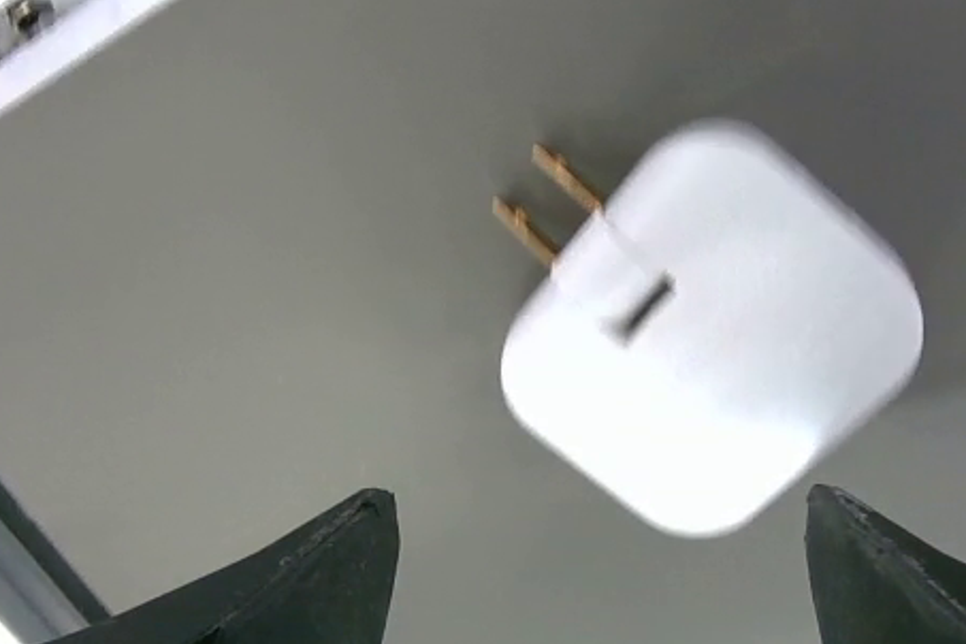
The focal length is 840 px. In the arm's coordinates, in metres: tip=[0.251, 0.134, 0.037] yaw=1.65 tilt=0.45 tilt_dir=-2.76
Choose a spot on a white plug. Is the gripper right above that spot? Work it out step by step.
White plug: at (721, 325)
Going straight down, the gripper lands at: (607, 479)
Gap right in the picture ~ 0.020 m
Gap up in the picture ~ 0.033 m
Picture right, in the arm's axes = (cos(yaw), sin(yaw)) = (cos(1.65), sin(1.65)) = (-0.079, 0.997)
Picture up, in the arm's axes = (-sin(yaw), cos(yaw)) = (-0.997, -0.079)
Move = gap right * picture right + gap up * picture up = 0.020 * (-0.079, 0.997) + 0.033 * (-0.997, -0.079) = (-0.034, 0.017) m
Target = tip + move = (0.251, 0.134) + (-0.034, 0.017) = (0.217, 0.151) m
Length of the move = sqrt((-0.034)**2 + 0.017**2) = 0.038 m
Lined up (within 0.02 m)? 0.038 >= 0.02, so no
